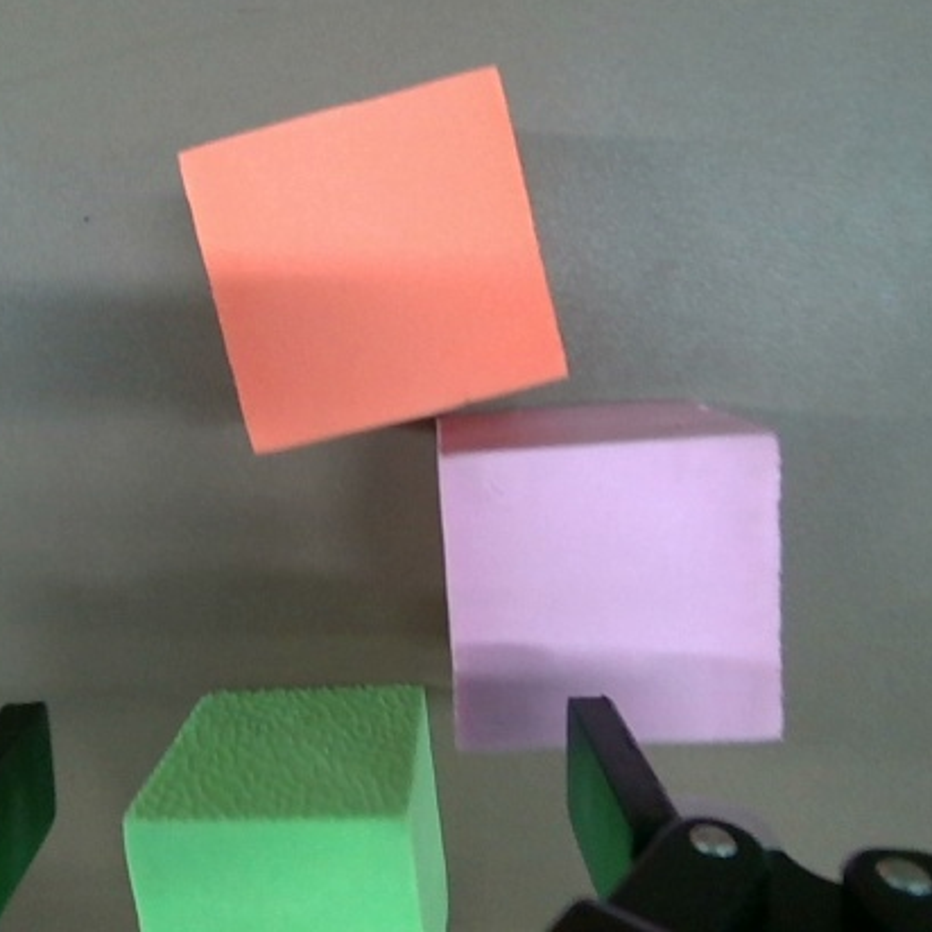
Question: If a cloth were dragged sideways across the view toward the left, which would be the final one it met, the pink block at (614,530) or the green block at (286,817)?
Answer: the green block

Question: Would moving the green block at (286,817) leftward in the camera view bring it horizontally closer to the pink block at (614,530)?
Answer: no

